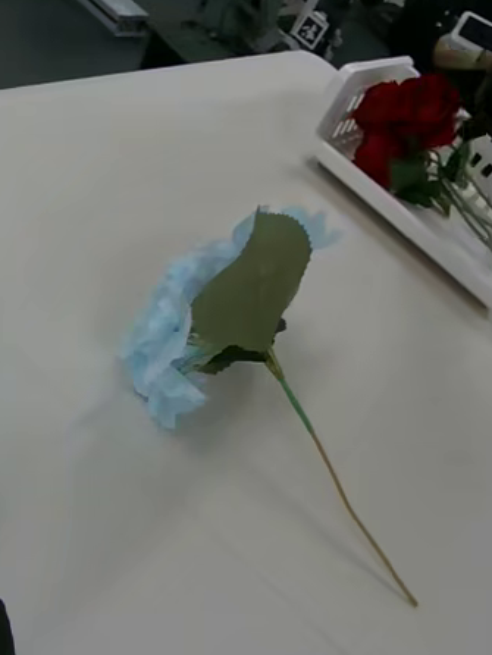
i need the depth for the point at <85, 31>
[millimeters] Number only. Answer: 2355
i need the depth for the point at <97, 332>
[millimeters] Number only. Answer: 408
i need the depth for the point at <52, 147>
[millimeters] Number only. Answer: 520
i need the depth for the point at <275, 237>
[millimeters] Number only. Answer: 307
i need the depth for the point at <113, 319>
[millimeters] Number only. Answer: 424
i need the depth for the point at <288, 315>
[millimeters] Number only. Answer: 522
